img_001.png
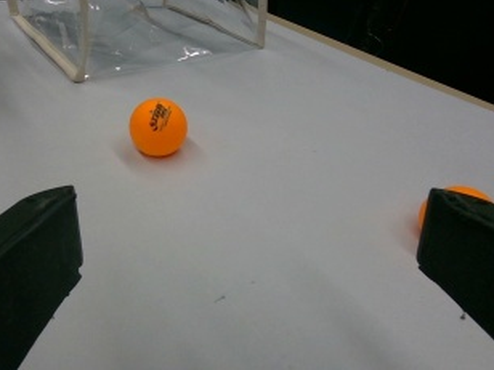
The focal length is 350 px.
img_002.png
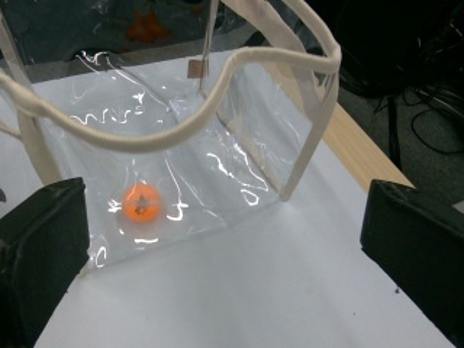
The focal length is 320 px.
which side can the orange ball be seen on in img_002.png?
left

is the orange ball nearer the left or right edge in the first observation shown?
left

